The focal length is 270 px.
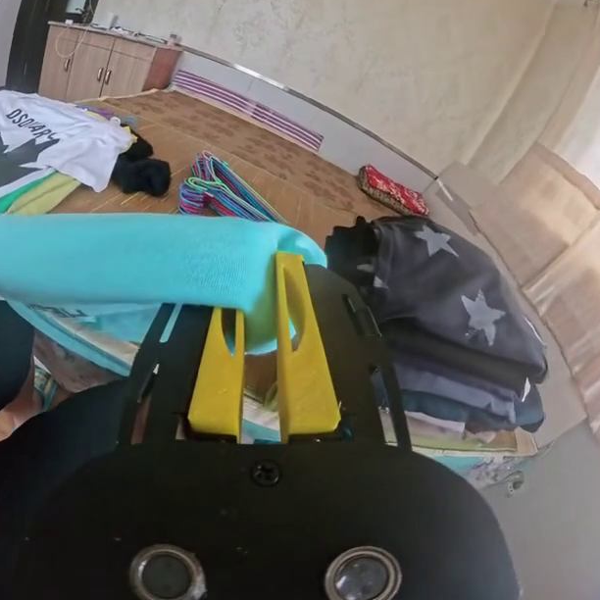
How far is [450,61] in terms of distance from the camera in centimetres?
154.0

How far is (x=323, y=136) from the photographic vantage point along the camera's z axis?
2.108m

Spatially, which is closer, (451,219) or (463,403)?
(463,403)

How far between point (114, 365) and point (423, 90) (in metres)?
2.691

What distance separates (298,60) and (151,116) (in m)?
1.349

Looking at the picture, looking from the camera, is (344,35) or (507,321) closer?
(507,321)

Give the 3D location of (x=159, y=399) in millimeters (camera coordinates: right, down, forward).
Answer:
(-35, 27, 63)

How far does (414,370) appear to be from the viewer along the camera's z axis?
0.372m

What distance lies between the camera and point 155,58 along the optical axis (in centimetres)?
133.3

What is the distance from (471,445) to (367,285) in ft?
2.387

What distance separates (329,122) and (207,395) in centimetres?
250.0

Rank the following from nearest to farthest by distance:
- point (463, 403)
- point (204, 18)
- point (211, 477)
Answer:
1. point (211, 477)
2. point (463, 403)
3. point (204, 18)

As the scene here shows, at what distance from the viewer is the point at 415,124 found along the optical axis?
1986 mm

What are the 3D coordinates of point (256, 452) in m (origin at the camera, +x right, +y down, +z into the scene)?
(-0.008, 0.032, 0.052)

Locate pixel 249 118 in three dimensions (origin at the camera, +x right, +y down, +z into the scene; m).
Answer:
(-0.403, -1.538, 1.964)

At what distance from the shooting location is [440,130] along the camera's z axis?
1.995m

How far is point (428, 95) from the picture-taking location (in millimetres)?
1788

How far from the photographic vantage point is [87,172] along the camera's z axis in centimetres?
55.1

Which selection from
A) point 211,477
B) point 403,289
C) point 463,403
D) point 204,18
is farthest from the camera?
point 204,18

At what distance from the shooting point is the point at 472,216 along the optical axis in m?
1.766

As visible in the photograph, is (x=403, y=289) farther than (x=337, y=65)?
No

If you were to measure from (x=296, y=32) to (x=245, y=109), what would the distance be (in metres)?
0.796

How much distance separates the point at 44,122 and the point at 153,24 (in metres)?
2.008
